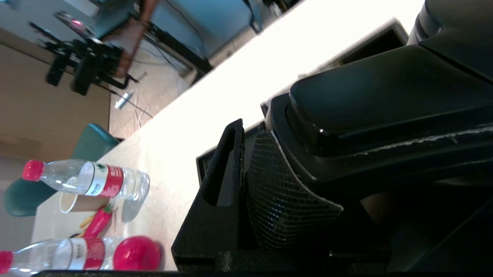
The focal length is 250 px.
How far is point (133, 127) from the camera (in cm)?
241.3
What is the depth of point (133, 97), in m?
2.513
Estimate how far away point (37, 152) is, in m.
2.074
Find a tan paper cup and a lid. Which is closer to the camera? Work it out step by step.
Tan paper cup: pixel (74, 203), depth ≈ 54.1 cm
Lid: pixel (35, 166), depth ≈ 41.2 cm
Comparison: 41.2 < 54.1
Closer: lid
